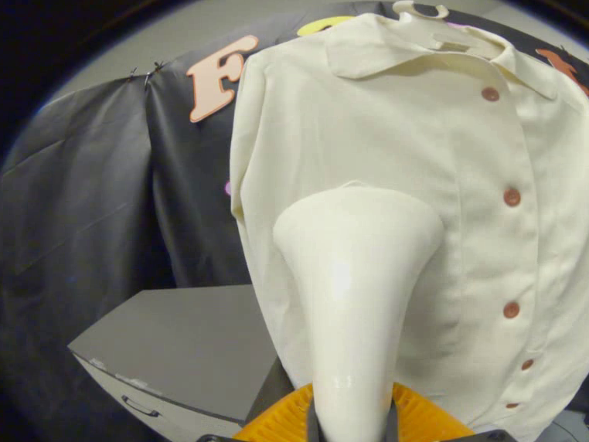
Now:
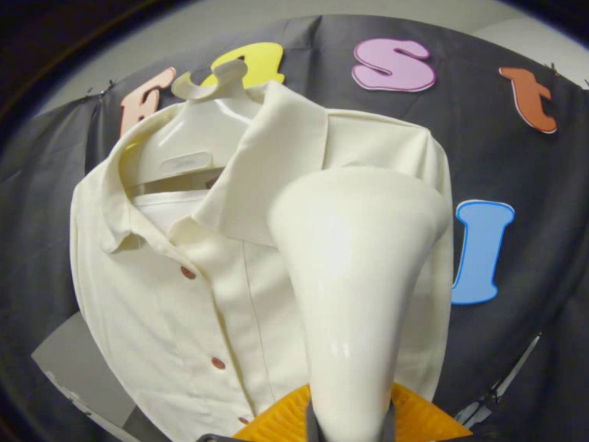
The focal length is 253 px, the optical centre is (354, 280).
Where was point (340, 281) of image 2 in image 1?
moved
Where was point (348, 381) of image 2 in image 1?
moved
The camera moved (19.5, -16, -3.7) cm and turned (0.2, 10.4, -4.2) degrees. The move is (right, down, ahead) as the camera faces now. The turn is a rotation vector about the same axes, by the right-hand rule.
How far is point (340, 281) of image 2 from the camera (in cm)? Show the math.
Same point in image 1: it moved, so can't triangulate
Depth ≈ 9.5 cm
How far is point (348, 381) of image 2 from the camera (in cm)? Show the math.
Same point in image 1: it moved, so can't triangulate
Depth ≈ 9.4 cm
